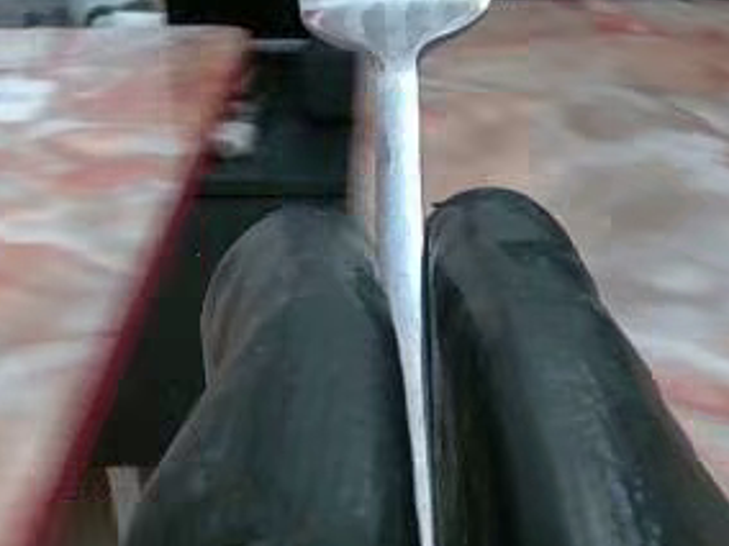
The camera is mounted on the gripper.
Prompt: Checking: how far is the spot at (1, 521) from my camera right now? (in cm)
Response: 30.2 centimetres.

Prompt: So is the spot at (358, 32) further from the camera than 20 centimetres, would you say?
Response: Nope.

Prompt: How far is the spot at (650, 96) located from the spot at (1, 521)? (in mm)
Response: 478 millimetres.

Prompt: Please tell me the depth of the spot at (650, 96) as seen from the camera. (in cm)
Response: 64.4 centimetres.

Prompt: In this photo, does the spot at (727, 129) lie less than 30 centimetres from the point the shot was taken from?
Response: Nope.

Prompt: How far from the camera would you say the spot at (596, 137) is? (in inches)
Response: 22.6 inches.

